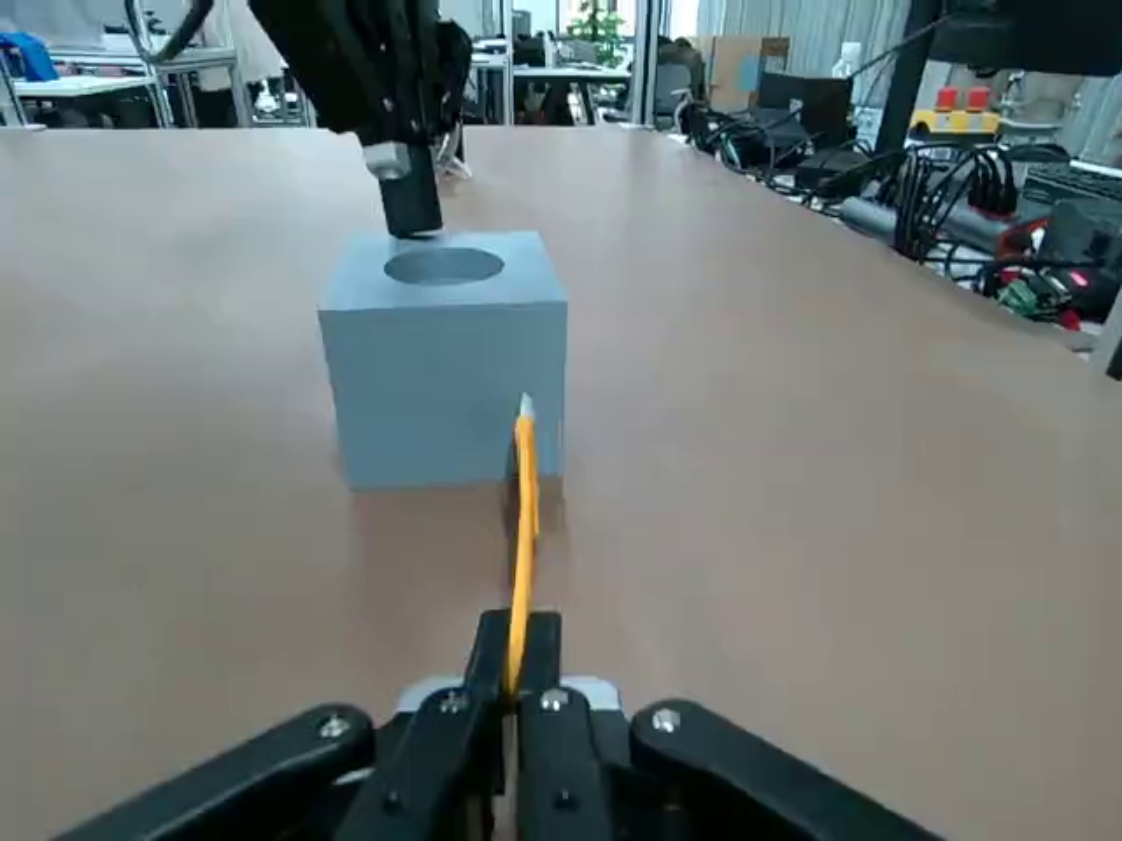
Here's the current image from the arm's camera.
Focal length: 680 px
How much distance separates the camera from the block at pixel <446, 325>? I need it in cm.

~24.2 centimeters.

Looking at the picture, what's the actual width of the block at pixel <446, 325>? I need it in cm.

~8.7 centimeters.

